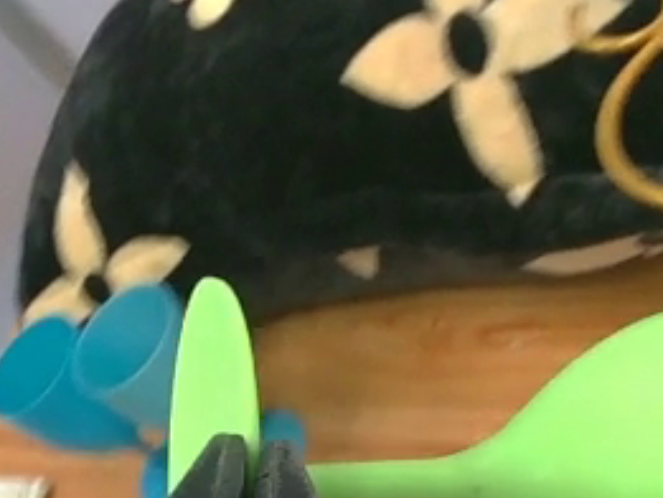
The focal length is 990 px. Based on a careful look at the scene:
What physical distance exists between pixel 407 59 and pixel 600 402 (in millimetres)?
416

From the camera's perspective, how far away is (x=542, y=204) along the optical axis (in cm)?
55.0

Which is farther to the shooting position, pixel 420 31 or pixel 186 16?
pixel 186 16

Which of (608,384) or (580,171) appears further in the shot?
(580,171)

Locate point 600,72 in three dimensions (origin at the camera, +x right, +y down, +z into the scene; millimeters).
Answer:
(138, -89, 519)

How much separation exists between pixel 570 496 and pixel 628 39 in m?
0.370

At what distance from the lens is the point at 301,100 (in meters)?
0.622

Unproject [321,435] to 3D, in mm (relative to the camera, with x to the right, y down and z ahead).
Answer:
(-8, 137, 719)

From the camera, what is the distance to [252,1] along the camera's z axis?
2.130ft

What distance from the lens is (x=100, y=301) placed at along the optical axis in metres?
0.749

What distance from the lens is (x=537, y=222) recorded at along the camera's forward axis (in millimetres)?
549

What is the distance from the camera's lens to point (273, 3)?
0.637m

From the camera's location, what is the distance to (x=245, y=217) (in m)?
0.685

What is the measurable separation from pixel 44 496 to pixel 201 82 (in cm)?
39.8

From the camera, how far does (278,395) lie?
2.520 feet

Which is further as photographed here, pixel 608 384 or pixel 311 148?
pixel 311 148

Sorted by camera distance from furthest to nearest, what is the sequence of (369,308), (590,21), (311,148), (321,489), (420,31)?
(369,308) > (311,148) > (420,31) > (590,21) > (321,489)

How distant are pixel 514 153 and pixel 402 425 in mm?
225

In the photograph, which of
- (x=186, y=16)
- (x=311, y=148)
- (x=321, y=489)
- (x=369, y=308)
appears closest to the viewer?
(x=321, y=489)

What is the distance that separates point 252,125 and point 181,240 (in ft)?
0.381

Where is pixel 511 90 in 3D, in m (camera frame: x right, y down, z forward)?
(0.097, -0.085, 0.545)

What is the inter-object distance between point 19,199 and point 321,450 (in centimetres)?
55.6

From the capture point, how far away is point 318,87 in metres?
0.614
